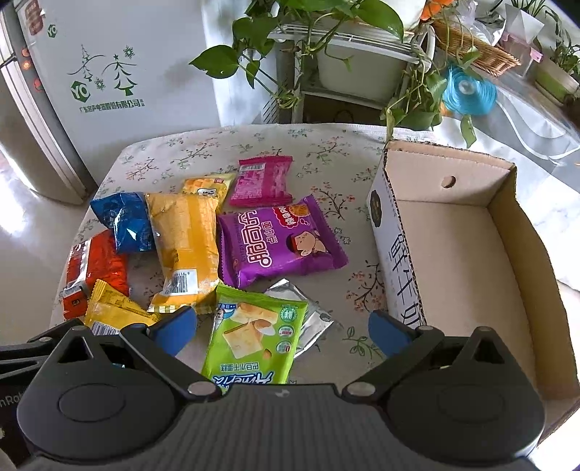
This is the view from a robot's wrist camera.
**Is the separation between the spot at (326, 183) and the camera under 17 cm?
Options: Yes | No**
No

**Given the spot at (98, 159) and the spot at (248, 329), return the one farther from the camera.
Options: the spot at (98, 159) | the spot at (248, 329)**
the spot at (98, 159)

**The spot at (314, 303) is it farther from camera than the spot at (326, 287)?
Options: No | Yes**
No

**Compute the depth of the spot at (188, 243) in camera coordinates.
Options: 31.1 cm | 71.7 cm | 20.5 cm | 47.3 cm**
20.5 cm

